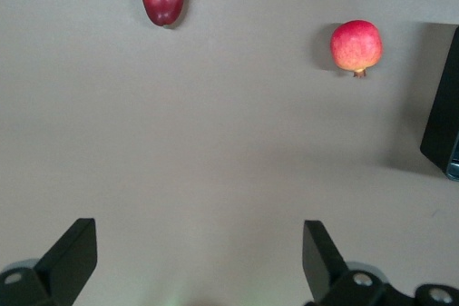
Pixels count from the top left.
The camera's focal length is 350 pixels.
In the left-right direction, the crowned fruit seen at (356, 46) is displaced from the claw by 21.0 cm right.
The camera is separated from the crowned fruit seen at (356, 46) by 51.8 cm.
